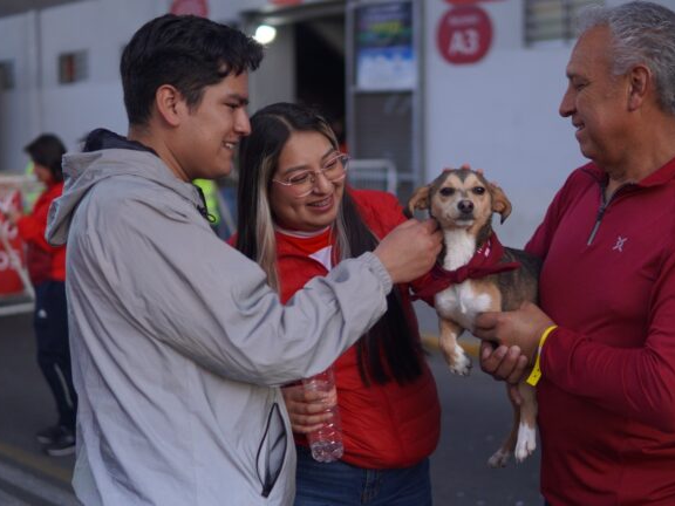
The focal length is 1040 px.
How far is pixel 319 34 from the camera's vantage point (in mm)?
16603

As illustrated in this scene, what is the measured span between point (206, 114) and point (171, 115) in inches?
2.9

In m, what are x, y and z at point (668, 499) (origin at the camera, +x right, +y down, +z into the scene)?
(0.73, 0.54, 2.26)

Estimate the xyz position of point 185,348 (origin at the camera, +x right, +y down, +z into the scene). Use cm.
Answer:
(-28, 18, 197)

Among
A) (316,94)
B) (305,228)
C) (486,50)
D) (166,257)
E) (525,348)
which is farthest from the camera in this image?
(316,94)

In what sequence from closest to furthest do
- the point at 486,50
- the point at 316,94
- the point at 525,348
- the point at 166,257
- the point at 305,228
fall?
the point at 166,257 < the point at 525,348 < the point at 305,228 < the point at 486,50 < the point at 316,94

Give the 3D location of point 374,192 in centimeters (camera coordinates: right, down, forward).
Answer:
(11, -18, 309)

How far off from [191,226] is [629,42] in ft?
3.29

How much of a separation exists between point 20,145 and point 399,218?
18.7 meters

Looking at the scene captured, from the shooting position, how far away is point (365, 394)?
8.84 feet

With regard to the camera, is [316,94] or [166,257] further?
[316,94]

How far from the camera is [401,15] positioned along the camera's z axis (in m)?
12.9

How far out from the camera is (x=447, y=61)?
40.5 ft

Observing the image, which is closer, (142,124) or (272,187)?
(142,124)

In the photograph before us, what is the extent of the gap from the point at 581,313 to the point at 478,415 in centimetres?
499

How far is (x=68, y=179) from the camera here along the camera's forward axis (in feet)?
7.09

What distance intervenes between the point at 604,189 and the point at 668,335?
524 mm

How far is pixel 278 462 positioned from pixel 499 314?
61cm

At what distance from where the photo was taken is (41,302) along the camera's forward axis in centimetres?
666

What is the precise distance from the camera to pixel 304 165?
8.68ft

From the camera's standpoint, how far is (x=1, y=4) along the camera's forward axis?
66.9 ft

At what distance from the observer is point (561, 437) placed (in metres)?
2.43

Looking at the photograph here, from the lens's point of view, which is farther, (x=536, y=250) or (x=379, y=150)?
(x=379, y=150)
